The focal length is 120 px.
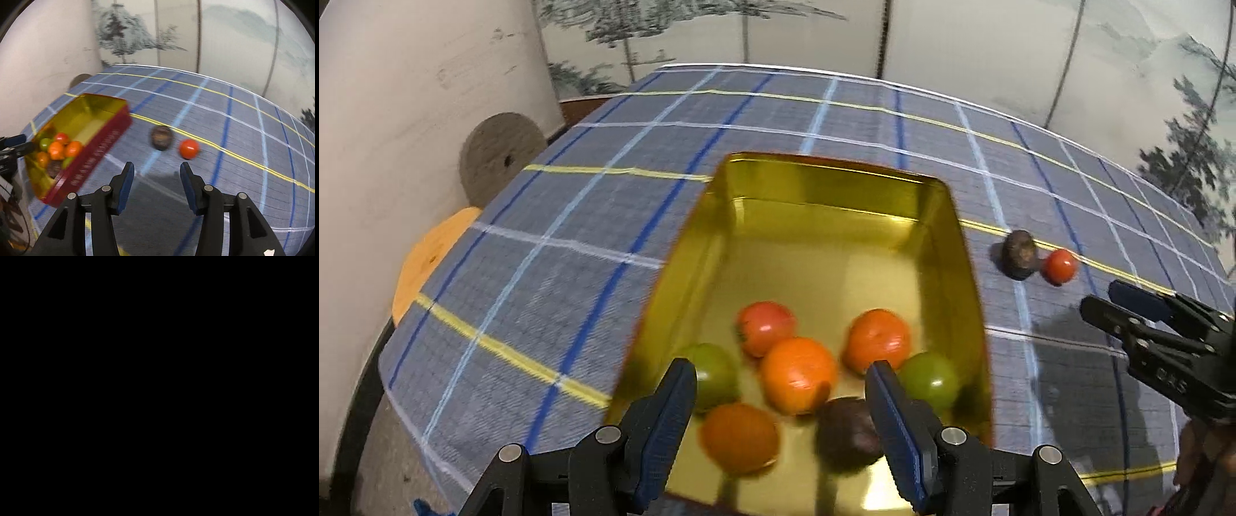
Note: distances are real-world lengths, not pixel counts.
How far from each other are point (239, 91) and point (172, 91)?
259 mm

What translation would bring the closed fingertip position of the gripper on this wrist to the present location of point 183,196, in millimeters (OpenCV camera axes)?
(36, 48, 16)

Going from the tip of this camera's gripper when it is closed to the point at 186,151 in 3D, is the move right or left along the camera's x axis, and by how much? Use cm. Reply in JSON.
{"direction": "right", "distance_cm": 4.4}

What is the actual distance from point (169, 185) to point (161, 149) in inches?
2.48

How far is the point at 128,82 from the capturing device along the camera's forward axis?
1.326ft

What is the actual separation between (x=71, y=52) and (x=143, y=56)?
1.037 meters

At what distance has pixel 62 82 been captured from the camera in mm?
1135

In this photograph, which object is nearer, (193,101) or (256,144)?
(256,144)

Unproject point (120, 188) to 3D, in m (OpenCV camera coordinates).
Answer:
(-0.025, 0.039, 0.077)

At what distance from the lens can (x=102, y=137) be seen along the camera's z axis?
18.0cm

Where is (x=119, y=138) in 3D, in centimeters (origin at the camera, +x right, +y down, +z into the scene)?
(-6.9, 1.0, 22.3)

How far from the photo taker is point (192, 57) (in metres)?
0.698

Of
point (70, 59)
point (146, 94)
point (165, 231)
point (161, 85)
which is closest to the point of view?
point (165, 231)

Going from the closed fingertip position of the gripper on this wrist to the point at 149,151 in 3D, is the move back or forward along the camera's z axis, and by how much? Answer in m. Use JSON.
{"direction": "forward", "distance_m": 0.072}

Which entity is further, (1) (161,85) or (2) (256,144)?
(1) (161,85)

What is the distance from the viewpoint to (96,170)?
177 millimetres

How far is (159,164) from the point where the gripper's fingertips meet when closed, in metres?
0.055

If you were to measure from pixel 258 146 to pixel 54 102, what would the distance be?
0.727m

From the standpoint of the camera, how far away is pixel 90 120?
0.267 metres

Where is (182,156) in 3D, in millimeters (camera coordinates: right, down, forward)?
(42, 37, 189)

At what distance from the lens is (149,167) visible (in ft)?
0.593

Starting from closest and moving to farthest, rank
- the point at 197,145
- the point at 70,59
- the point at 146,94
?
the point at 197,145, the point at 146,94, the point at 70,59

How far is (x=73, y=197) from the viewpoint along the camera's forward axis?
59mm

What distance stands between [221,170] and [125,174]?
149 millimetres

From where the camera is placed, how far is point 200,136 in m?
0.215

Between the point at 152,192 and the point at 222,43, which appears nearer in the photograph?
the point at 152,192

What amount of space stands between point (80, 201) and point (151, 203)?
102 mm
